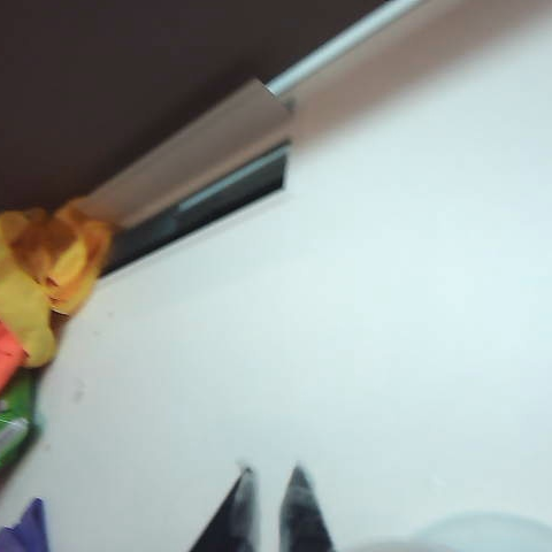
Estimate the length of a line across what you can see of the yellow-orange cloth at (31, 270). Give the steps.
Real size ~ 18.0 cm
Edges: (2, 321), (71, 202)
Size in the image = sqrt((71 - 2)**2 + (321 - 202)**2) = 138 px
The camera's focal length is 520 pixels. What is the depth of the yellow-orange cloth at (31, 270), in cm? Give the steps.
Depth = focal length * real size / size in the image = 520 * 18.0 / 138 = 67.8 cm
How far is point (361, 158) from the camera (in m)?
0.430
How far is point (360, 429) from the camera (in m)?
0.326
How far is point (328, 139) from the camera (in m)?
0.472
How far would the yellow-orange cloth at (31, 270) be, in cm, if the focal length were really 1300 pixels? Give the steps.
Depth = focal length * real size / size in the image = 1300 * 18.0 / 138 = 169.6 cm
